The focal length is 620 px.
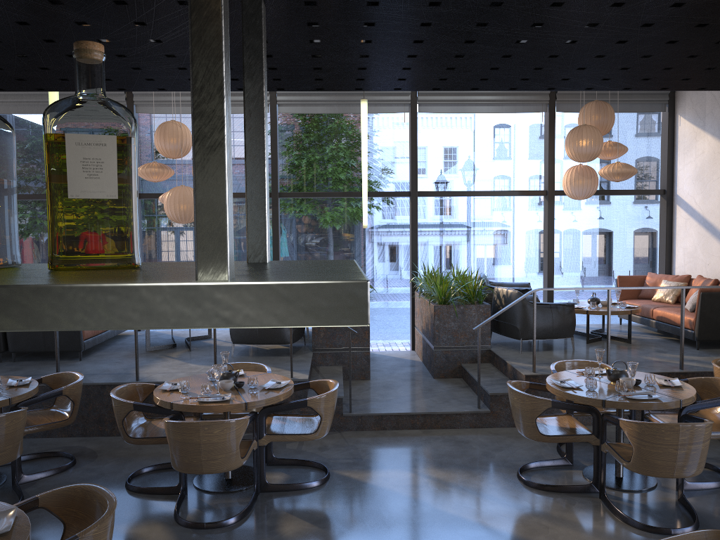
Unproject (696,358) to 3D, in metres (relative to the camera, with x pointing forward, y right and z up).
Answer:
(6.89, 3.72, -0.98)

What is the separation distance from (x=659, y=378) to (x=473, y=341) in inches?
108

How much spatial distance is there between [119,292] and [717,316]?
8089 millimetres

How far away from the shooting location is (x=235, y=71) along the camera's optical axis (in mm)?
1242

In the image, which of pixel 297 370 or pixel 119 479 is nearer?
pixel 119 479

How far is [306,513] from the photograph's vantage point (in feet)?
14.4

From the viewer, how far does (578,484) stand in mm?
4861

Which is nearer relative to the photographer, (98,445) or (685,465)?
(685,465)

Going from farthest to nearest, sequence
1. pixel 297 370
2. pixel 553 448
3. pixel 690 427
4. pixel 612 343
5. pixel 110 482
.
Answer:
1. pixel 612 343
2. pixel 297 370
3. pixel 553 448
4. pixel 110 482
5. pixel 690 427

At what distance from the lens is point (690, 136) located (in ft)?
29.4

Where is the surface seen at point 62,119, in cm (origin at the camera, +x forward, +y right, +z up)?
(71, -34, 17)

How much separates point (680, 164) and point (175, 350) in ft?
25.0

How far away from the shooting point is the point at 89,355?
7439 mm

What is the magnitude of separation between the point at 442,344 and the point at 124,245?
702 centimetres

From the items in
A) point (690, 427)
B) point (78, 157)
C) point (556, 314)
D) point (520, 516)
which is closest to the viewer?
point (78, 157)

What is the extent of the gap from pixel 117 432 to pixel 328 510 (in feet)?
8.95

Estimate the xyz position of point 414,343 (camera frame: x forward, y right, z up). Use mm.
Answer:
(9415, 823, -1109)

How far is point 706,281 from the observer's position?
8.00 m

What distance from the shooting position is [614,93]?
30.6 ft

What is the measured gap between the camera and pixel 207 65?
55 centimetres

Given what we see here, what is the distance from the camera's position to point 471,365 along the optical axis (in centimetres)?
752

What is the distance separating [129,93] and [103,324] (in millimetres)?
9417
